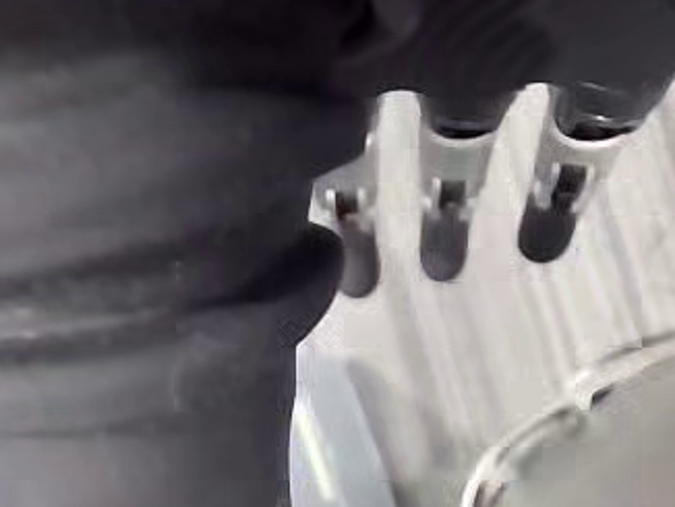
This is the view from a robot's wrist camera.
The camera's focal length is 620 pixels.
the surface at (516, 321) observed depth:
63 cm
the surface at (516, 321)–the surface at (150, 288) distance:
61 cm
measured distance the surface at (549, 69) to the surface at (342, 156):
5 cm
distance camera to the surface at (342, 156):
7 cm
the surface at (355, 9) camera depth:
6 cm
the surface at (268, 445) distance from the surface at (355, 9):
5 cm
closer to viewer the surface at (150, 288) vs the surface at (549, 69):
the surface at (150, 288)
